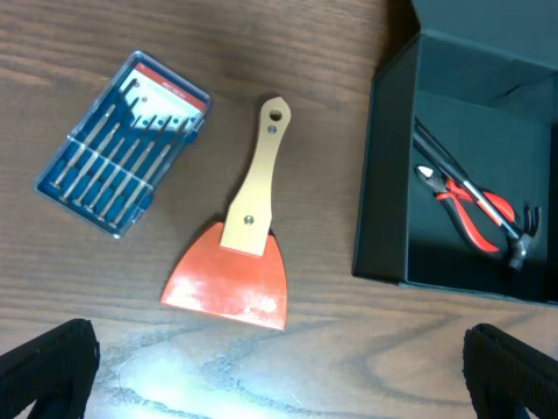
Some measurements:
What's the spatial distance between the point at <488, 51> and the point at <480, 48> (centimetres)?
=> Looks like 0.7cm.
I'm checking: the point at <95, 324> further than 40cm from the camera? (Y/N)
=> N.
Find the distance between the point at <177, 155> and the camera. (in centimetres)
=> Close to 29.8cm.
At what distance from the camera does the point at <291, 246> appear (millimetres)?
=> Somewhere near 312mm.
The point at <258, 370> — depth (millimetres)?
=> That's 294mm.
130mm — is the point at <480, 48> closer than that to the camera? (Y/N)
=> N.
